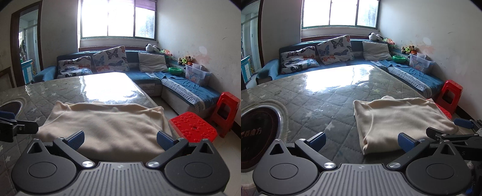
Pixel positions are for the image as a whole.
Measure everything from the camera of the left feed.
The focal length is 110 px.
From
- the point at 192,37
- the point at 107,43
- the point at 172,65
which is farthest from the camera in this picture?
the point at 107,43

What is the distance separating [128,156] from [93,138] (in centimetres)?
6.9

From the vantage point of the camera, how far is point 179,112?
132.0 centimetres

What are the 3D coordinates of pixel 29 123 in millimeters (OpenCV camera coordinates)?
(-147, 30, 135)

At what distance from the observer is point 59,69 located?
1.64m

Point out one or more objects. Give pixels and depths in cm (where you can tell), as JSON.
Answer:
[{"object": "doorway", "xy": [25, 50]}, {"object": "low red stool", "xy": [192, 127], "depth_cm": 51.8}]

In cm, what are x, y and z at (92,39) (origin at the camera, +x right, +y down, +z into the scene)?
(-67.0, -154.8, 229.5)

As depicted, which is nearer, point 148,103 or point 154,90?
point 148,103

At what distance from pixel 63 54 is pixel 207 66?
8.537ft

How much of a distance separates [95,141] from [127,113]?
0.10 m

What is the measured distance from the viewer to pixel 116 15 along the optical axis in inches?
85.74

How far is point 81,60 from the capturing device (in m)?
1.74

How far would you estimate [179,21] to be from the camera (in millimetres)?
1657

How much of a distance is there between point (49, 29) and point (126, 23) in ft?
6.21

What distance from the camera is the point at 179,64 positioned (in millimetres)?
1878

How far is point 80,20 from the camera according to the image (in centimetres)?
204.1

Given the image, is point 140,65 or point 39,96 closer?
point 39,96

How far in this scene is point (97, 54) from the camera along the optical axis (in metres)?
1.79
